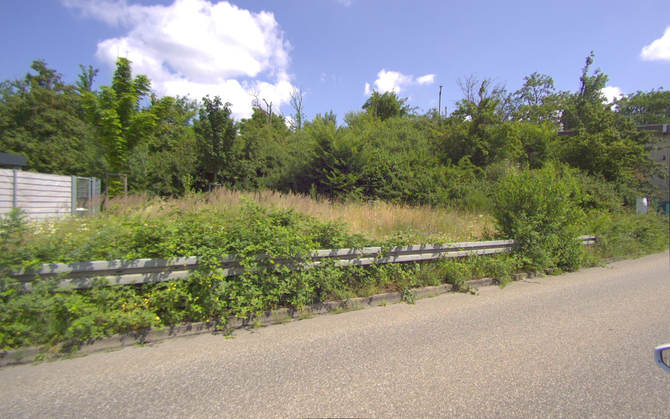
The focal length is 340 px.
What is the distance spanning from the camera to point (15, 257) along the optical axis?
12.4 feet

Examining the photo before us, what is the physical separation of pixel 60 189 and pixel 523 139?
1119 inches

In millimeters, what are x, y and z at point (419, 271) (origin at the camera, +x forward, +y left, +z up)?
(6888, -1644, -1147)

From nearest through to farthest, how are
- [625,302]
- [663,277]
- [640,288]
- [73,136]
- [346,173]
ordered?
1. [625,302]
2. [640,288]
3. [663,277]
4. [346,173]
5. [73,136]

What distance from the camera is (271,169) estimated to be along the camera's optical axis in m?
23.3

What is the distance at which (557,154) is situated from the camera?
2375 cm

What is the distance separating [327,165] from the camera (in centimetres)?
2077

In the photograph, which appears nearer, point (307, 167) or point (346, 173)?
point (346, 173)

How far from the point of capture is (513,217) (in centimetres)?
938

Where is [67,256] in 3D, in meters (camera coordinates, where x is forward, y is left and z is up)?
(4.19, 3.28, -0.52)

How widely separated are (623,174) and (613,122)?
27.0 feet

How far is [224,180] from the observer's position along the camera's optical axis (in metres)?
21.8

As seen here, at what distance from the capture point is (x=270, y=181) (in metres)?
21.8

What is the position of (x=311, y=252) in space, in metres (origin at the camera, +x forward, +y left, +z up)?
(5.75, 0.44, -0.65)

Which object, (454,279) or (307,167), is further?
(307,167)

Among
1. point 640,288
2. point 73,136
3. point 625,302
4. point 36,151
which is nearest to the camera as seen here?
point 625,302

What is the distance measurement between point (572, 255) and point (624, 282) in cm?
166

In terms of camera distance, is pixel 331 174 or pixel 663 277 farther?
pixel 331 174

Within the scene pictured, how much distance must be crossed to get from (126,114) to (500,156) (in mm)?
20248

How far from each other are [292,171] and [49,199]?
40.2 ft

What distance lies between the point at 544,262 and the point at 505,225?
1.39 meters

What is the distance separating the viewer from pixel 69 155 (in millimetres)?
27449

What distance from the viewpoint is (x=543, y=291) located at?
6794 millimetres
